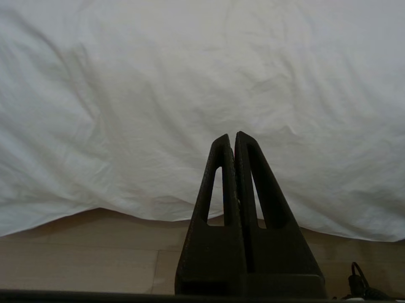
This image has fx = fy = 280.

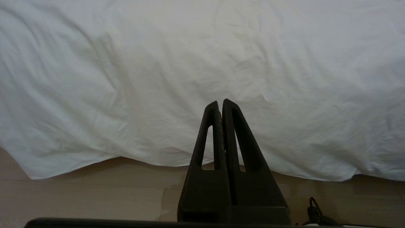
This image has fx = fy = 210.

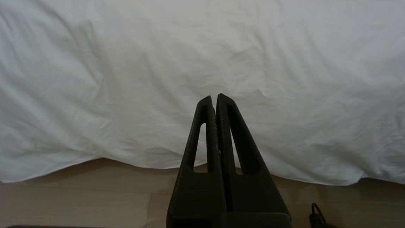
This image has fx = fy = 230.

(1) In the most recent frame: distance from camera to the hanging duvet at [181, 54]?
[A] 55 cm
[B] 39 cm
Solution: [B] 39 cm
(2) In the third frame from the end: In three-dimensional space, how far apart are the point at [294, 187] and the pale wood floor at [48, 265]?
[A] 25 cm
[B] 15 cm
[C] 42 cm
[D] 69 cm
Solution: [D] 69 cm
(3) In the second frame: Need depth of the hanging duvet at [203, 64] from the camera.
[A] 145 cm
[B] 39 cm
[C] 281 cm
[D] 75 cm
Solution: [B] 39 cm
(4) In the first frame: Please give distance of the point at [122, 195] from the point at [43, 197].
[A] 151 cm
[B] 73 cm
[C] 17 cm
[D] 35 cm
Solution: [C] 17 cm
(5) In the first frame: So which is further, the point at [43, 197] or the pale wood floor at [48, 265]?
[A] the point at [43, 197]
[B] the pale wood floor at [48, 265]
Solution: [B] the pale wood floor at [48, 265]
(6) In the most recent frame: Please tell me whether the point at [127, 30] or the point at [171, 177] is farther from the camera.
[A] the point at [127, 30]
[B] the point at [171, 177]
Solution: [B] the point at [171, 177]
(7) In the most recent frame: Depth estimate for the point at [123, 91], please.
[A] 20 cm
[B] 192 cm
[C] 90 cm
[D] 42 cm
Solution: [D] 42 cm
